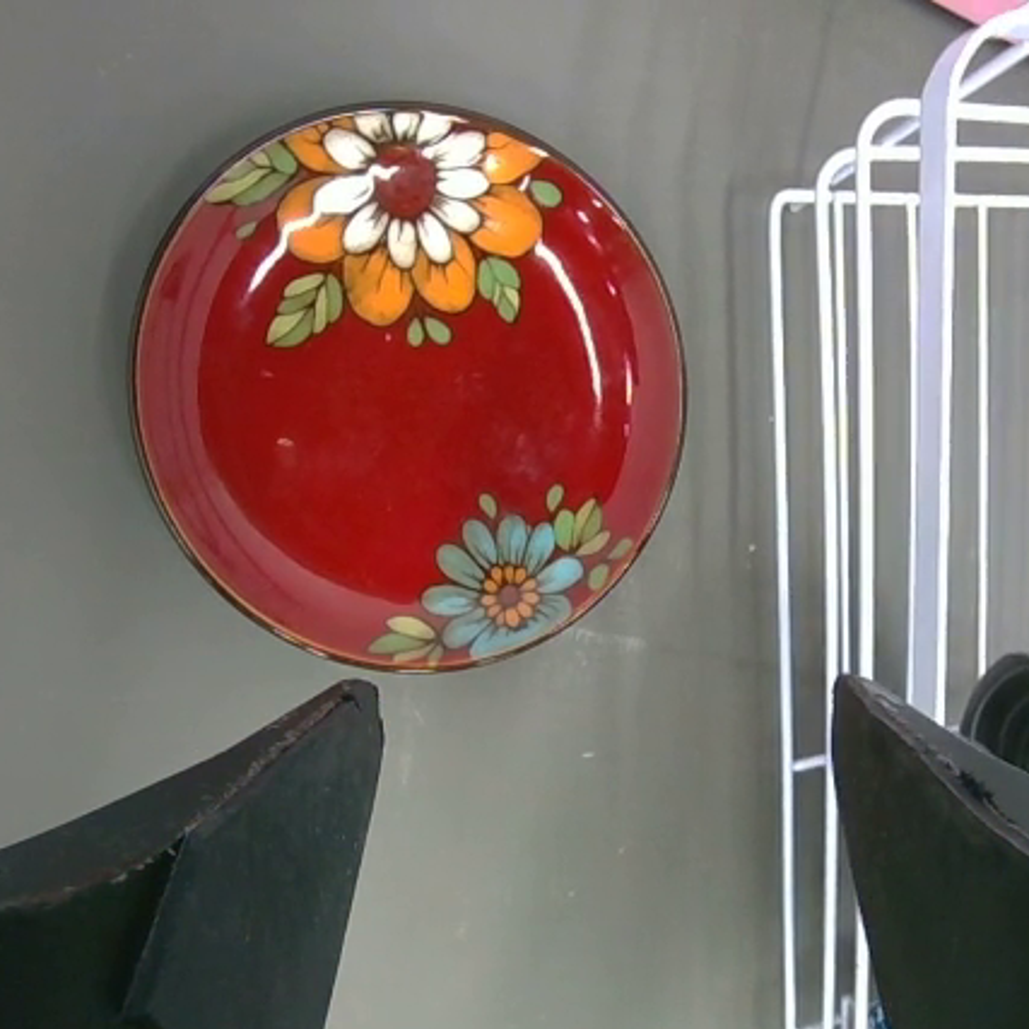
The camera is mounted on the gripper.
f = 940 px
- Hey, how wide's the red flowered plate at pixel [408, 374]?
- 6.2 inches
